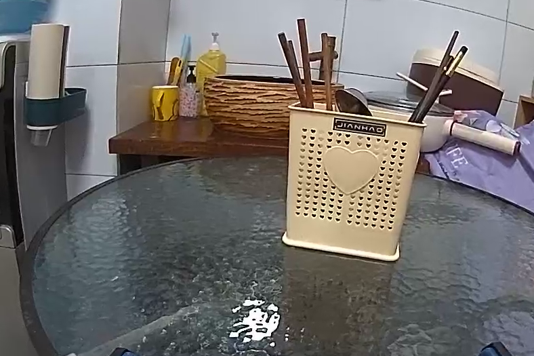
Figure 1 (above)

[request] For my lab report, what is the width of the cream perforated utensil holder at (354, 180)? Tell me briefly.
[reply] It's about 5.1 inches across.
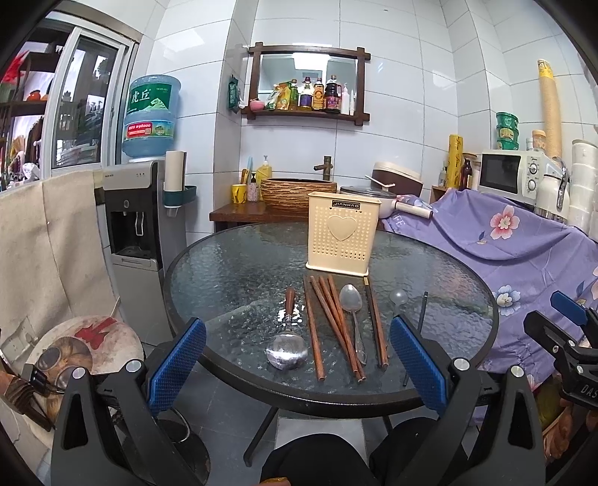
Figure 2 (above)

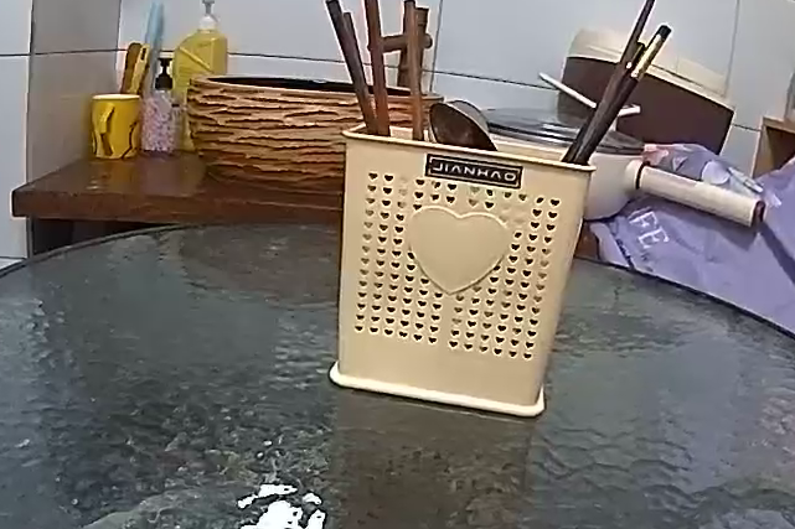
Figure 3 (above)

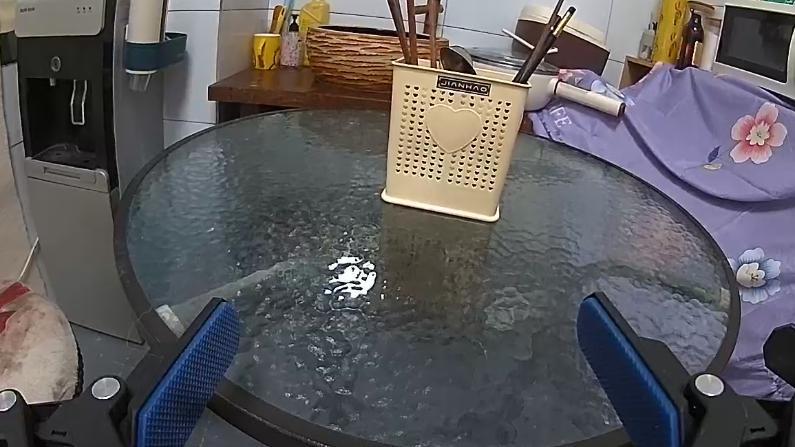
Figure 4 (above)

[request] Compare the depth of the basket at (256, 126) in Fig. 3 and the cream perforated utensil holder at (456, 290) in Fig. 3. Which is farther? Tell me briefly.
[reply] The basket is farther.
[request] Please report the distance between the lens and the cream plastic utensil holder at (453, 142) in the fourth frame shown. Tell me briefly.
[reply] I'd say 17.1 inches.
